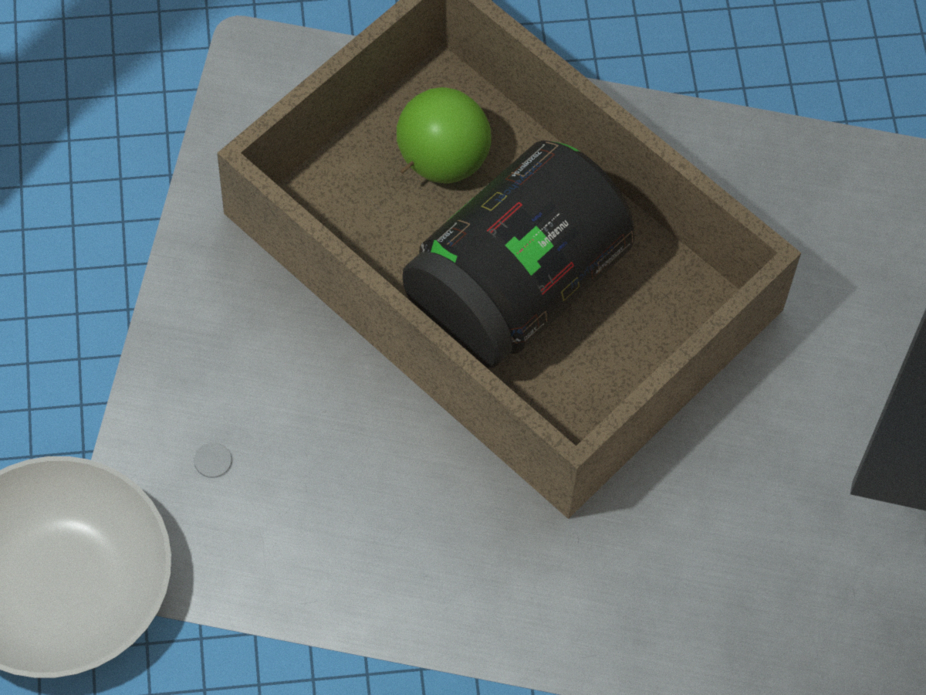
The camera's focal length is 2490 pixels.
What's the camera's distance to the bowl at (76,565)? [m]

Roughly 1.47 meters

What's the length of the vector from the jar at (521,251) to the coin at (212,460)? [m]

Roughly 0.23 meters

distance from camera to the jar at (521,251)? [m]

Roughly 1.48 meters

